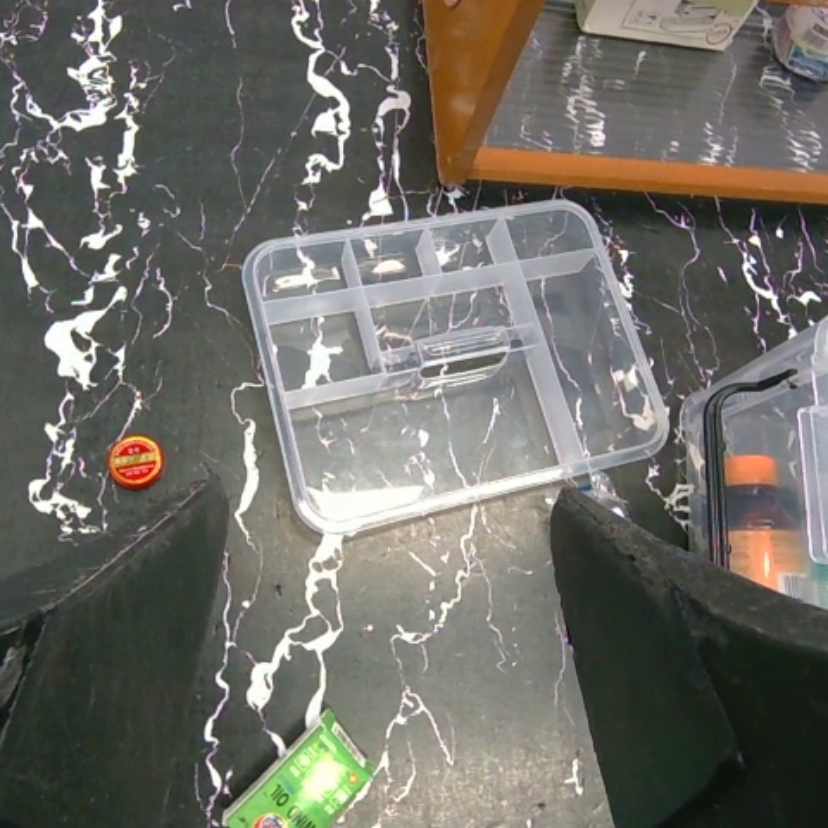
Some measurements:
Q: how far left or right do the fingers have to go to be in line with the orange cap at pixel (x=744, y=470)
A) left 7.2in B) right 7.2in
A: B
Q: lateral delta fingertips to the green label at pixel (x=311, y=785)
A) left 1.3in B) right 1.3in
A: A
